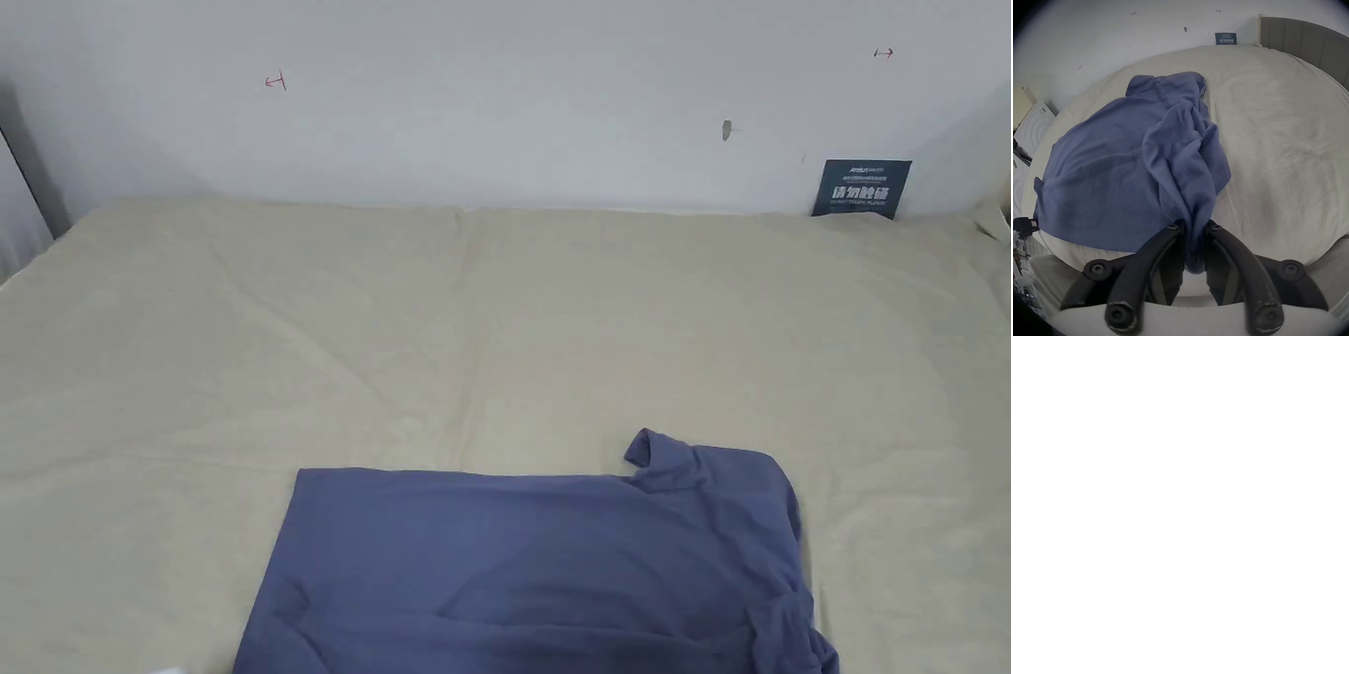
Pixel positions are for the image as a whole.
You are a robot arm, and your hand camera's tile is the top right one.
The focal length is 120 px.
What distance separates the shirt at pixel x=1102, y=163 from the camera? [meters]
0.189 meters
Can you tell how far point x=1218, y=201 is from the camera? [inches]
5.2 inches
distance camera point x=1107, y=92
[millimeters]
413 millimeters
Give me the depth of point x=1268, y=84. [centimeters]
20.4 centimeters
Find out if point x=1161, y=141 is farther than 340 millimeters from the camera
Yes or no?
no
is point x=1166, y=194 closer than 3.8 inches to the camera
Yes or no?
no
